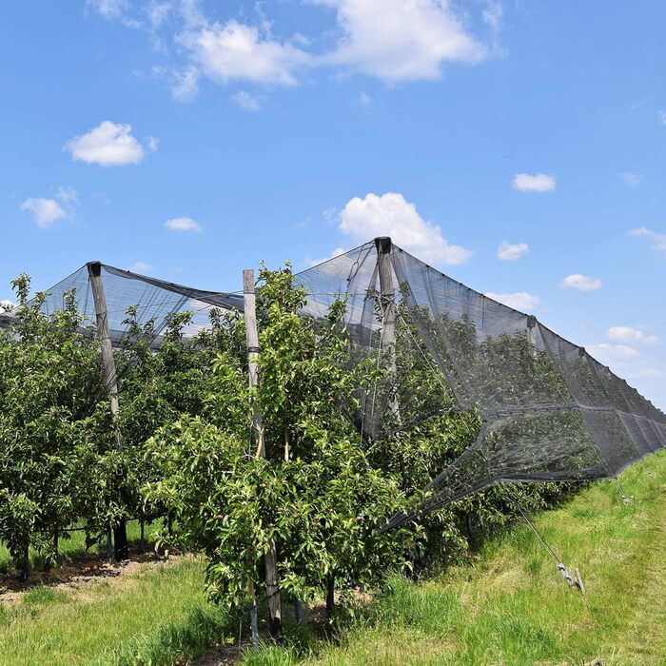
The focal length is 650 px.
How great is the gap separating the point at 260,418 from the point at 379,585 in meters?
2.06

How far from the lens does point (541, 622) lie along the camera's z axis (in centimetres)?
568

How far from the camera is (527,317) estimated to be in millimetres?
8883

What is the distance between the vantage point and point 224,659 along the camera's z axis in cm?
555

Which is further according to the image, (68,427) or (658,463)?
(658,463)

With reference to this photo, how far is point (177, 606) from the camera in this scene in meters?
7.13

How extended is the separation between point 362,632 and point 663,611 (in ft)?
9.84

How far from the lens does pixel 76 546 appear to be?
11656 millimetres

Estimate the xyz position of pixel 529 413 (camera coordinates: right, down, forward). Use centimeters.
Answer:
(247, 101, 822)

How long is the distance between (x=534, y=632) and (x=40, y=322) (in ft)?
26.0

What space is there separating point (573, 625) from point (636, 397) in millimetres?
21989

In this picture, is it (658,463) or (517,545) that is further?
(658,463)

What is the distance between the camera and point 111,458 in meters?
9.50

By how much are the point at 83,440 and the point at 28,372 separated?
47.1 inches

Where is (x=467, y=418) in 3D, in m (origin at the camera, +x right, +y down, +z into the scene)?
(1.50, 0.95, 7.29)

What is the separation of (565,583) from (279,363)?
408cm

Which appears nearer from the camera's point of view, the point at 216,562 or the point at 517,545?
the point at 216,562

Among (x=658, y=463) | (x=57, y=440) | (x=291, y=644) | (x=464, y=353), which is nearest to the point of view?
(x=291, y=644)

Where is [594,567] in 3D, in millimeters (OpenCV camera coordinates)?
(3114, 2796, 7801)

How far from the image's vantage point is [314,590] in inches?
203

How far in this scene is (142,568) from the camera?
10273 mm

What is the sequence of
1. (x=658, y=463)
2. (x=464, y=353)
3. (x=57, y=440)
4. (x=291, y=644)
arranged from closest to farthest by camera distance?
(x=291, y=644) < (x=464, y=353) < (x=57, y=440) < (x=658, y=463)

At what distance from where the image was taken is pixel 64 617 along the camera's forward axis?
7.20 metres
